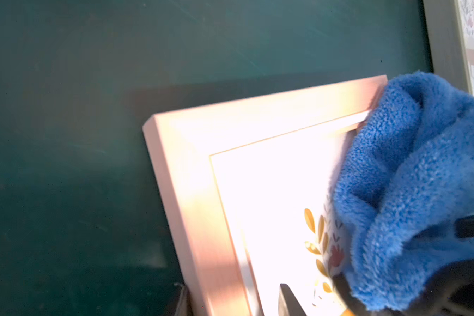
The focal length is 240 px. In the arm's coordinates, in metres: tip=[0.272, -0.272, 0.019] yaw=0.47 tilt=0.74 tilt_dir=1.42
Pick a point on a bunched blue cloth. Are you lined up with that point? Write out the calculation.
Bunched blue cloth: at (411, 181)
Going straight down, the gripper lands at: (234, 278)
Gap right in the picture ≈ 0.075 m
Gap up in the picture ≈ 0.036 m
Picture right, in the arm's axes = (cos(yaw), sin(yaw)) = (cos(0.47), sin(0.47)) = (0.892, 0.453)
Picture up, in the arm's axes = (-sin(yaw), cos(yaw)) = (-0.453, 0.892)
Move = gap right * picture right + gap up * picture up = 0.075 * (0.892, 0.453) + 0.036 * (-0.453, 0.892) = (0.051, 0.066) m
Target = tip + move = (0.272, -0.272) + (0.051, 0.066) = (0.323, -0.206) m
Distance to move = sqrt(0.051^2 + 0.066^2) = 0.083 m
Lined up (within 0.02 m)? 0.083 >= 0.02, so no
